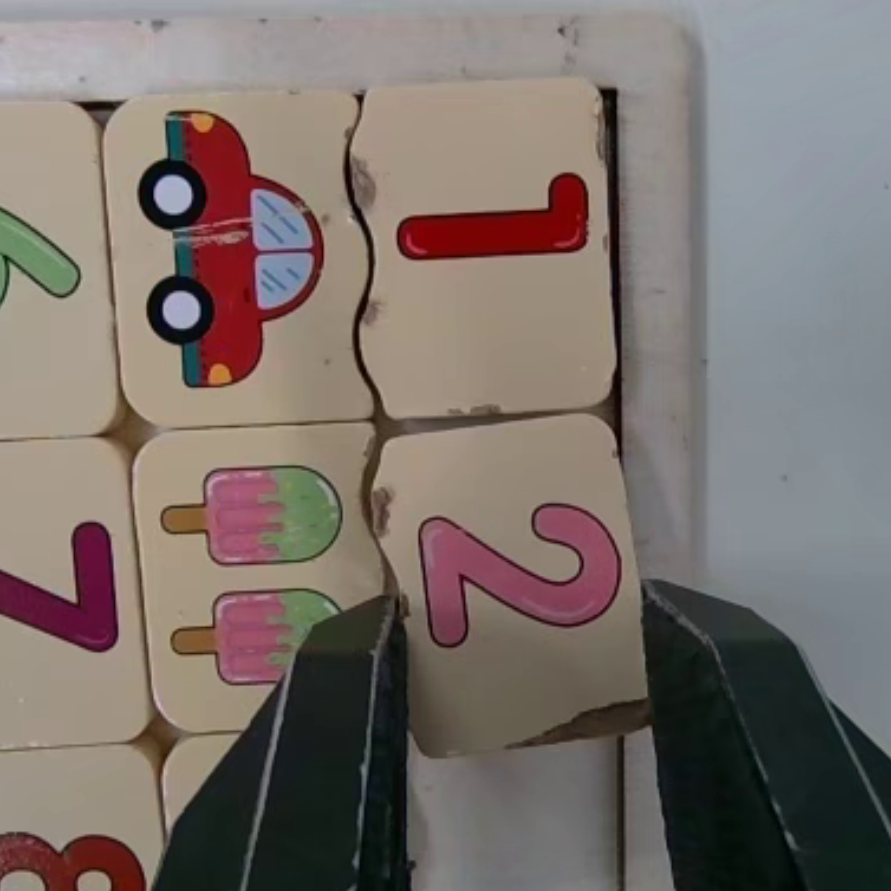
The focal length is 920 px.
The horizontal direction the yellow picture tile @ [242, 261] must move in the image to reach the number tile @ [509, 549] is right.
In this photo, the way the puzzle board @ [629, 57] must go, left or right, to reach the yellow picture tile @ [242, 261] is left.
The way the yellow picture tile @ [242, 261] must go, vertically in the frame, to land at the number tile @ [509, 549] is down.
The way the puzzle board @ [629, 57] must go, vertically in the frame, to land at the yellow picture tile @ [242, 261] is down.
